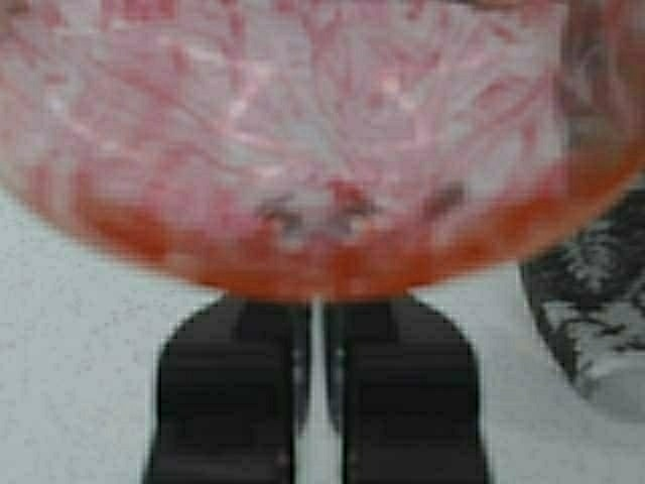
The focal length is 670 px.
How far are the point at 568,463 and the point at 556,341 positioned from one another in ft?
0.165

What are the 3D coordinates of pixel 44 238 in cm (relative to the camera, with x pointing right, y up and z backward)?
(-12.7, 1.1, -30.4)

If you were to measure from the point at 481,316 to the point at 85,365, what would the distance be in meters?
0.153

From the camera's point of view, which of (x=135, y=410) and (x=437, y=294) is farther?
(x=437, y=294)

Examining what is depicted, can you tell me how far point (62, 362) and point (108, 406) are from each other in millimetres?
29

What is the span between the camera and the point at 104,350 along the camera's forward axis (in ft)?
0.798

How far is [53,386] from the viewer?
227mm

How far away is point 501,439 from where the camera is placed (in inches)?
8.56

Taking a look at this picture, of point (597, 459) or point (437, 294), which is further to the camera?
point (437, 294)

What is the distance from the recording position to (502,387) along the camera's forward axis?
237 mm

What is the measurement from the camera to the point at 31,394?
224mm

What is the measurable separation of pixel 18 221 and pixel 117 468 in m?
0.163

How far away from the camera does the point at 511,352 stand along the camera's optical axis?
0.830 ft

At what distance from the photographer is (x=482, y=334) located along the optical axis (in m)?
0.262

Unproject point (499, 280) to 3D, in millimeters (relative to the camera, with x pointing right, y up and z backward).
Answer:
(77, -8, -294)

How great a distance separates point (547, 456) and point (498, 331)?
6.2 cm

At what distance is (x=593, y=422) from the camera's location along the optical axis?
0.225m

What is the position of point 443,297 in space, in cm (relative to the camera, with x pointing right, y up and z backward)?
(5.0, -1.5, -28.2)

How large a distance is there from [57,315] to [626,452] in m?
0.209

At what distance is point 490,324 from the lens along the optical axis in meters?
0.267
